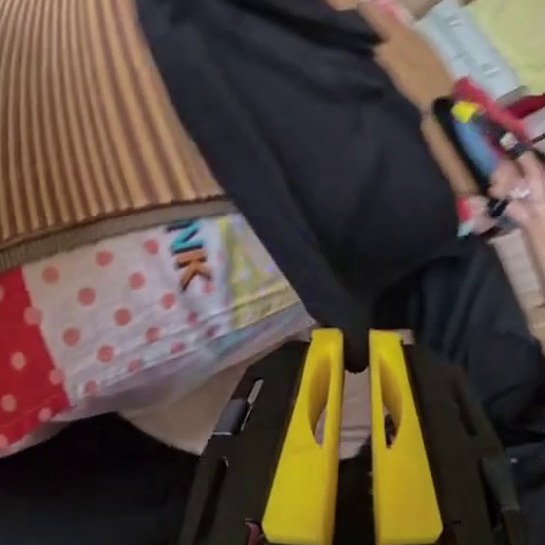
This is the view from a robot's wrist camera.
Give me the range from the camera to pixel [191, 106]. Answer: I'd say 22.7 centimetres.
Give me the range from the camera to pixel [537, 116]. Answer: I'd say 180.1 centimetres.
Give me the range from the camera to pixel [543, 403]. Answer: I'd say 31.2 centimetres.
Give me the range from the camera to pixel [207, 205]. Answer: I'd say 23.0 centimetres.
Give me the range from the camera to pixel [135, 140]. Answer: I'd say 21.8 centimetres.
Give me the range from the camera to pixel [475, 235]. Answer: I'd say 58.1 centimetres.
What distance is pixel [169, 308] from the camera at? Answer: 20.6 centimetres.
